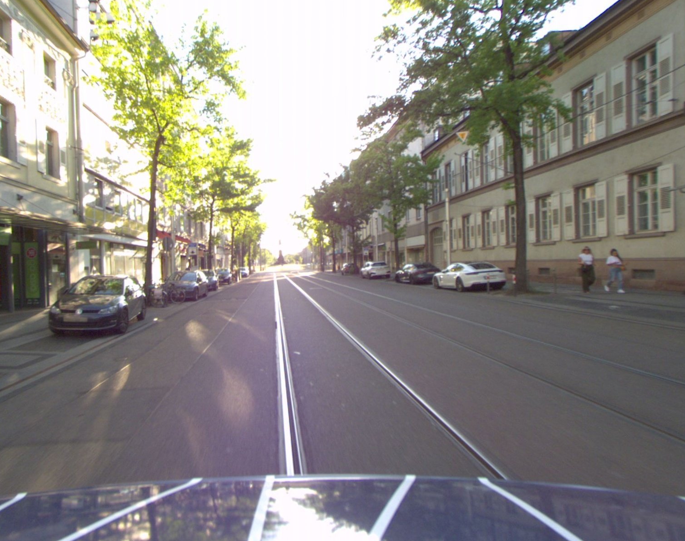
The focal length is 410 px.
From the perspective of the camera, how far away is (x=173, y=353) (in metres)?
7.76

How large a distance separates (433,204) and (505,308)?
2433cm

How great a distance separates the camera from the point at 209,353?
768 cm

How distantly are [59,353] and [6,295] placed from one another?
24.3 ft

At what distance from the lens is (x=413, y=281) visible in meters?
28.6

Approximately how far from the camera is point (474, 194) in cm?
3078

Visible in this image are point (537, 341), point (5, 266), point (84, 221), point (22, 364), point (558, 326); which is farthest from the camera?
point (84, 221)

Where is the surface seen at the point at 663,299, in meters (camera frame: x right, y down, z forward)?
(10.38, 0.95, 15.97)

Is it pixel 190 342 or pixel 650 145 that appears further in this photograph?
pixel 650 145

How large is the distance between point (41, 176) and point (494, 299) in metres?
18.5

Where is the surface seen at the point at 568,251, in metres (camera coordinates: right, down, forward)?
(10.41, -0.91, 22.02)

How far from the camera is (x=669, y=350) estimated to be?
8327 millimetres

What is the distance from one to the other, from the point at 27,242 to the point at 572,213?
81.7 ft

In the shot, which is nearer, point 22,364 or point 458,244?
point 22,364

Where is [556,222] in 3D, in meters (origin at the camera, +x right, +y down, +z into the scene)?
(10.19, -2.36, 22.66)

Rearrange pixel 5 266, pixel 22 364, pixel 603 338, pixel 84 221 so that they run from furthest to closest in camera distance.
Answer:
pixel 84 221 > pixel 5 266 > pixel 603 338 > pixel 22 364

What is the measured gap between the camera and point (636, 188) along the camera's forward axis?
18.5 metres

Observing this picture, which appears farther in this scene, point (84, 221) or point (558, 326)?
point (84, 221)

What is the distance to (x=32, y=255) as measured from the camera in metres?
14.2

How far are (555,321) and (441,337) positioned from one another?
4155mm

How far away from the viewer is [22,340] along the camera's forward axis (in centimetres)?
892

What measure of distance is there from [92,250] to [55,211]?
2.24 m

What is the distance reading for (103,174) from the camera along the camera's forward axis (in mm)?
20071
